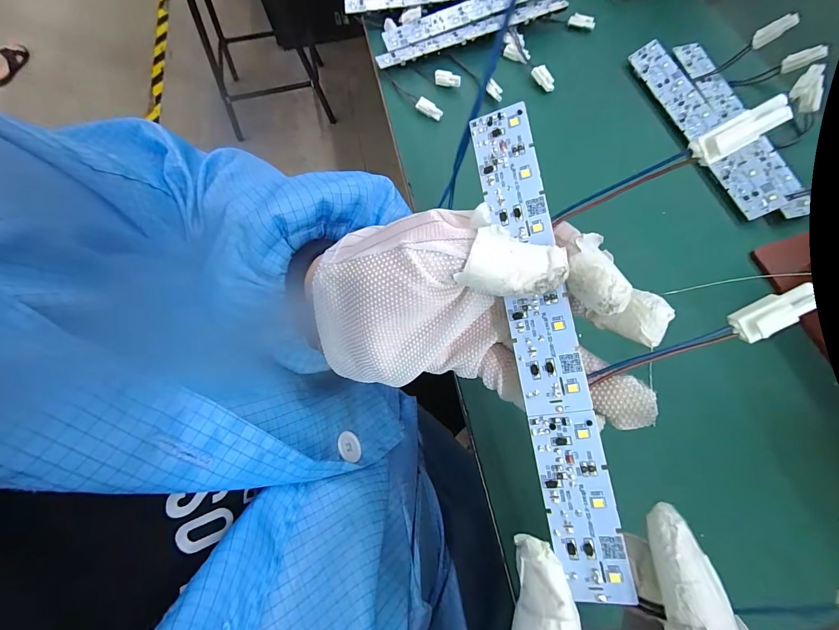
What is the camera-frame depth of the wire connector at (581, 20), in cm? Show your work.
Edges: (568, 19), (595, 26)
Real span across the line of sight ≈ 2.9 cm
Span in pixels = √((595 − 568)² + (26 − 19)²) = 28 px
Focal length ≈ 360 px
Depth = focal length × real span / span in pixels = 360 × 2.9 / 28 = 37.3 cm
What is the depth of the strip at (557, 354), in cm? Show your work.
Edges: (494, 111), (601, 603)
Real span across the line of sight ≈ 19.8 cm
Span in pixels = √((601 − 494)² + (603 − 111)²) = 504 px
Depth = focal length × real span / span in pixels = 360 × 19.8 / 504 = 14.1 cm
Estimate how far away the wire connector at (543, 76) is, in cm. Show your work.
Edges: (535, 66), (551, 92)
Real span across the line of sight ≈ 2.8 cm
Span in pixels = √((551 − 535)² + (92 − 66)²) = 31 px
Depth = focal length × real span / span in pixels = 360 × 2.8 / 31 = 32.5 cm
